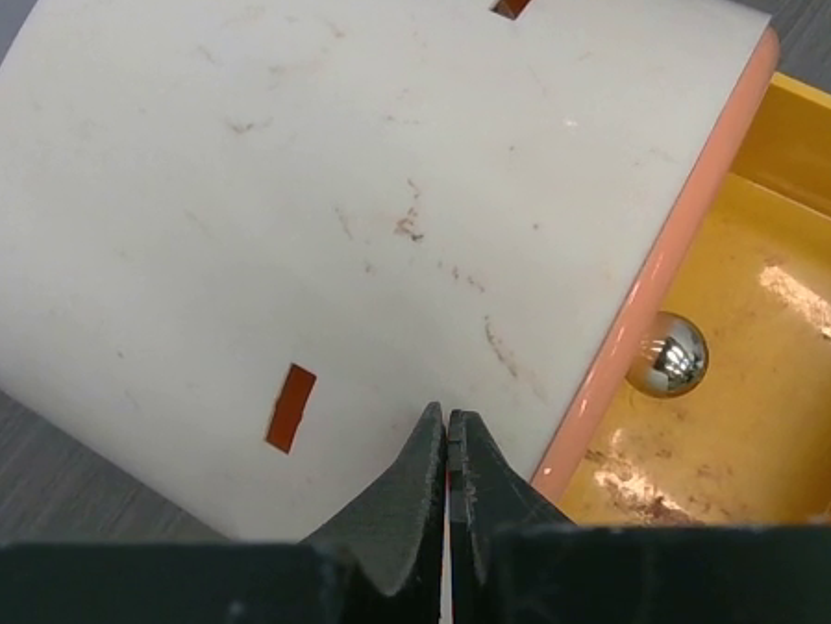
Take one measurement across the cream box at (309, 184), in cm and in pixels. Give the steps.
Actual size ≈ 14.9 cm
Endpoints: (13, 43), (639, 343)
Apparent size = sqrt((639 - 13)^2 + (343 - 43)^2) = 694 px
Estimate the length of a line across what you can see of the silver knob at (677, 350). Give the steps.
Actual size ≈ 2.1 cm
Endpoints: (655, 396), (691, 323)
Apparent size = sqrt((691 - 655)^2 + (396 - 323)^2) = 81 px
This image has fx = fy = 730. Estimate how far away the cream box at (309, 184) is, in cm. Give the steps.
Depth = focal length * actual size / apparent size = 730 * 14.9 / 694 = 15.7 cm
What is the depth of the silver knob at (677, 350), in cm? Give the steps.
Depth = focal length * actual size / apparent size = 730 * 2.1 / 81 = 18.9 cm
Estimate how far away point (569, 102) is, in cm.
15.3
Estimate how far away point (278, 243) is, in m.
0.149
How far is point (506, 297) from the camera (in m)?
0.147
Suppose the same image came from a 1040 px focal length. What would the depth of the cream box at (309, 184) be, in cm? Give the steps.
Depth = focal length * actual size / apparent size = 1040 * 14.9 / 694 = 22.3 cm
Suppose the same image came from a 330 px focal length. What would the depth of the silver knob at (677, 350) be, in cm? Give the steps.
Depth = focal length * actual size / apparent size = 330 * 2.1 / 81 = 8.6 cm
